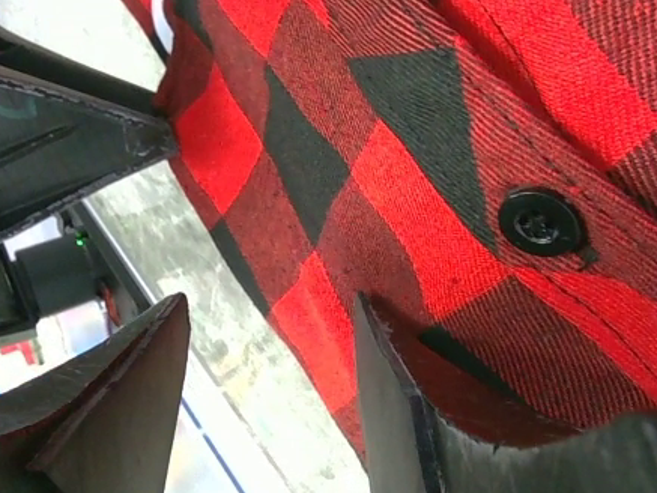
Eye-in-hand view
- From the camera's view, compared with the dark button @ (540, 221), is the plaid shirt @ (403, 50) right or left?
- left
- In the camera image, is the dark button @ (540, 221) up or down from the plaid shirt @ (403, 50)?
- down
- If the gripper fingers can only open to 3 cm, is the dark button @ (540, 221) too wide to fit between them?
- no
